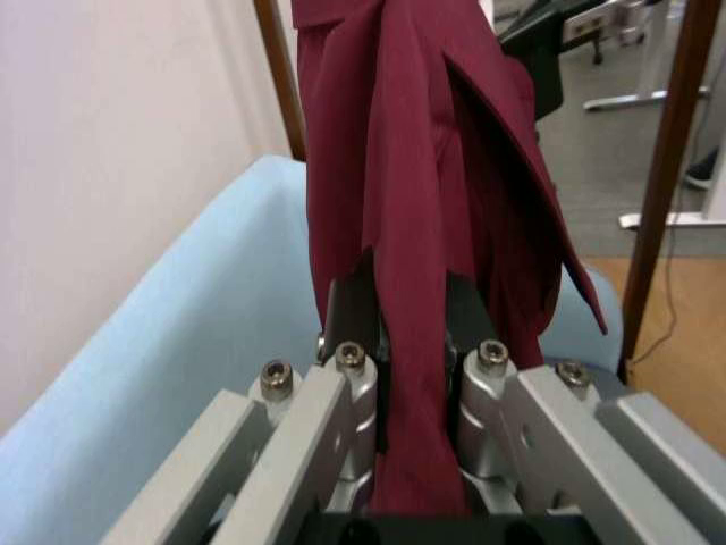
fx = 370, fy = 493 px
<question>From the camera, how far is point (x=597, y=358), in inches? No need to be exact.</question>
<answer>24</answer>
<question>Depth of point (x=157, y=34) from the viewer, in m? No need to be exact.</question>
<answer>0.63</answer>
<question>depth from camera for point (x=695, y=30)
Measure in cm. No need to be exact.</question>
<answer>62</answer>
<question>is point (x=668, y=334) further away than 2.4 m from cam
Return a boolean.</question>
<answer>false</answer>
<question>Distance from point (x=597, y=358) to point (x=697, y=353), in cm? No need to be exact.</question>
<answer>77</answer>
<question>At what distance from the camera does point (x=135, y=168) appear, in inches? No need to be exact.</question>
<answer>23</answer>
